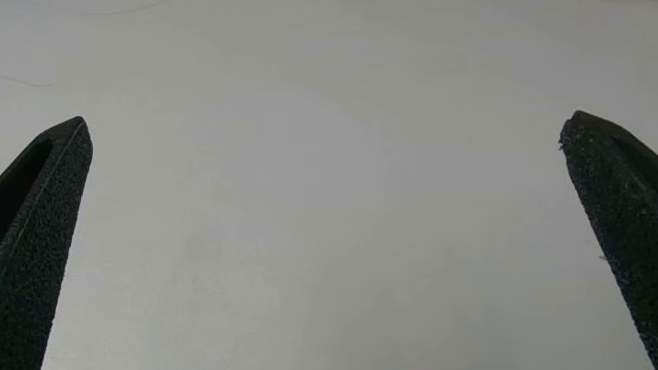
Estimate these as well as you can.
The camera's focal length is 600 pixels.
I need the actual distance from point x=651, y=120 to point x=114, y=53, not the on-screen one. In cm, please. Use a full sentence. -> The distance separating point x=651, y=120 and point x=114, y=53 is roughly 32.1 cm.
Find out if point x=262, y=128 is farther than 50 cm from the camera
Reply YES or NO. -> NO
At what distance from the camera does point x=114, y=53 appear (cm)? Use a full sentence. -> In camera coordinates, point x=114, y=53 has a depth of 34.8 cm.
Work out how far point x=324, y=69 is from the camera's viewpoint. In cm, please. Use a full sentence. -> Point x=324, y=69 has a depth from the camera of 36.1 cm.
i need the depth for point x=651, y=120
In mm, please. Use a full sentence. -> In this image, the depth of point x=651, y=120 is roughly 361 mm.
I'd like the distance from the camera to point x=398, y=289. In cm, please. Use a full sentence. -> Looking through the camera, point x=398, y=289 is about 25.8 cm away.
